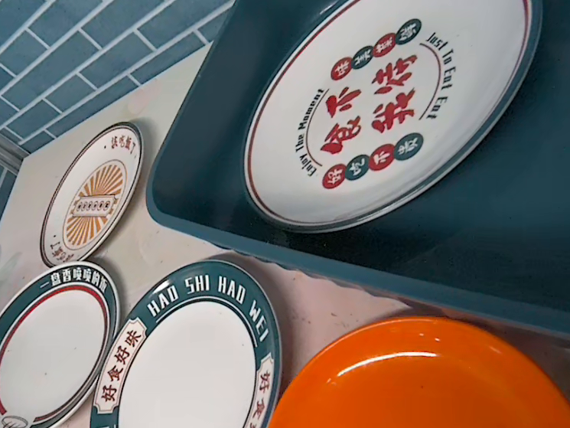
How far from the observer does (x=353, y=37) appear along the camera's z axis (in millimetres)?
428

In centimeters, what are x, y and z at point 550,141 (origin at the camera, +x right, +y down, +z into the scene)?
(13.0, -3.1, 30.9)

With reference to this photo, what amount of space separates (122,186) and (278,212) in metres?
0.26

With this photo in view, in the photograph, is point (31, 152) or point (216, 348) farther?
point (31, 152)

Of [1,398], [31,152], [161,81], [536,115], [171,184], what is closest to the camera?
[536,115]

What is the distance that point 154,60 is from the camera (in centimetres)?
67.6

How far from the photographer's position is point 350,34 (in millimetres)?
430

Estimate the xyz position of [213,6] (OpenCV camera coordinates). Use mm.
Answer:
(-86, -212, 606)

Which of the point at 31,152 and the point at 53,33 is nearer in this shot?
the point at 53,33

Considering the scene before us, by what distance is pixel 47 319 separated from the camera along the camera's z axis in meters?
0.51

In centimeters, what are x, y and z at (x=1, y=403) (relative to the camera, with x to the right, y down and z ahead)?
(-29.6, 18.5, 47.6)

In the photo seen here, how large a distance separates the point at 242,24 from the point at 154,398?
0.29m

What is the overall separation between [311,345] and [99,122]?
49.2 centimetres

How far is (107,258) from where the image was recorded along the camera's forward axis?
520 millimetres

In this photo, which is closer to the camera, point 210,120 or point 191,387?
point 191,387

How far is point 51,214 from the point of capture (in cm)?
61.0

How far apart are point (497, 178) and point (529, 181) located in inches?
0.59

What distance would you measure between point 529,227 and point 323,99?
0.586ft

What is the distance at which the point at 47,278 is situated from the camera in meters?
0.53

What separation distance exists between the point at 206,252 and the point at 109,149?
25.8cm

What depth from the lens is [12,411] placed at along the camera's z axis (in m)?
0.46

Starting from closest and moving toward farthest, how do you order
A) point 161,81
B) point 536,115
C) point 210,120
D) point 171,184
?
point 536,115, point 171,184, point 210,120, point 161,81

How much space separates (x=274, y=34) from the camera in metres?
0.46
